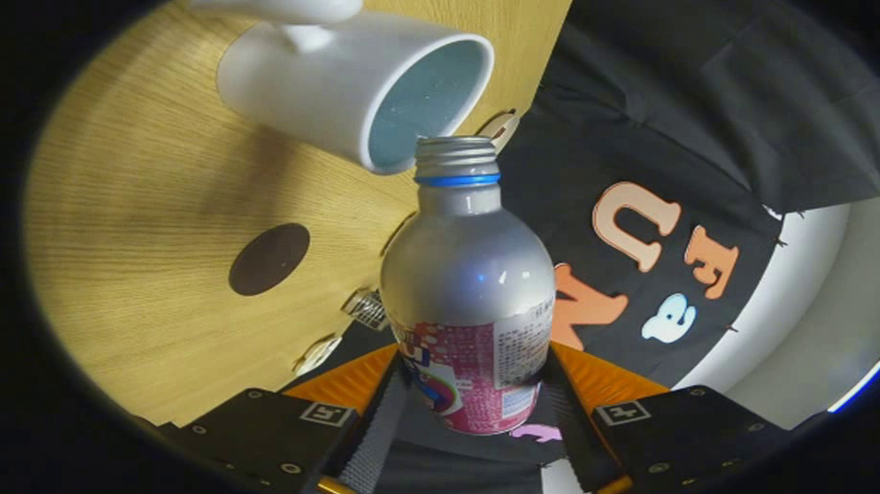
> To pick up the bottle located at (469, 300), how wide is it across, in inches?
Approximately 2.5 inches.
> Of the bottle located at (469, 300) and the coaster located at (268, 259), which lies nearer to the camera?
The bottle.
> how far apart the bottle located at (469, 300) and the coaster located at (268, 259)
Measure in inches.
Approximately 10.9 inches.
